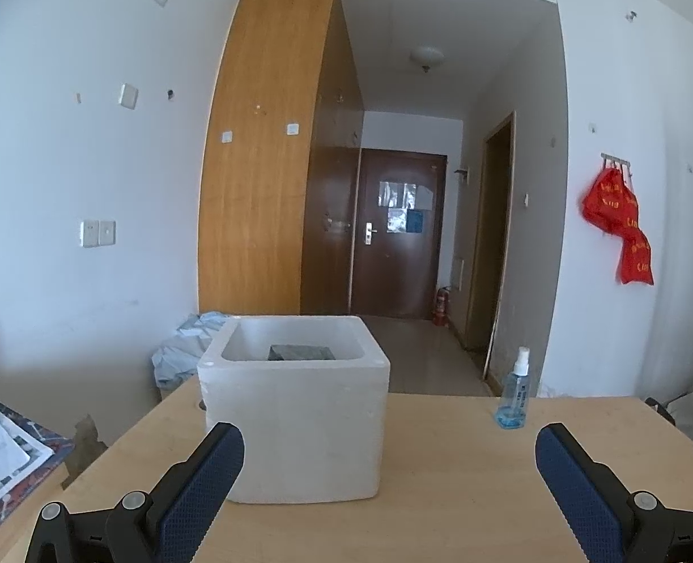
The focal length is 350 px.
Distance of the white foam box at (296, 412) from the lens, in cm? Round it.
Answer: 28 centimetres.
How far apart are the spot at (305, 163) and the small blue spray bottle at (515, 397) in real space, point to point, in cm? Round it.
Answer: 147 centimetres.
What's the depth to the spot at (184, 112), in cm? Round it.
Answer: 141 centimetres.
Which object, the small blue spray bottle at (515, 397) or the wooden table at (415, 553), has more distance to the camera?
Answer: The small blue spray bottle.
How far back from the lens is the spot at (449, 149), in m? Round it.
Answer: 3.89 metres.
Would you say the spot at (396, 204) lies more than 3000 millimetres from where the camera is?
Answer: Yes.
